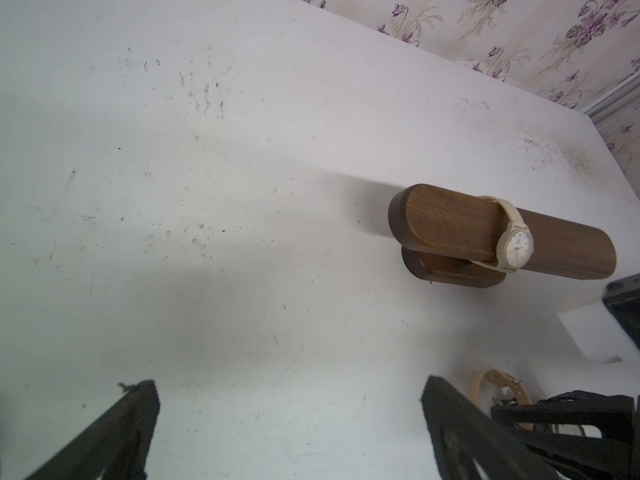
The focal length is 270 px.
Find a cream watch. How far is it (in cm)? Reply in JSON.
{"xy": [516, 241], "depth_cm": 21.9}
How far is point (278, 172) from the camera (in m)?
0.287
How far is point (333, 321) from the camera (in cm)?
24.2
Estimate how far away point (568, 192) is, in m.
0.462
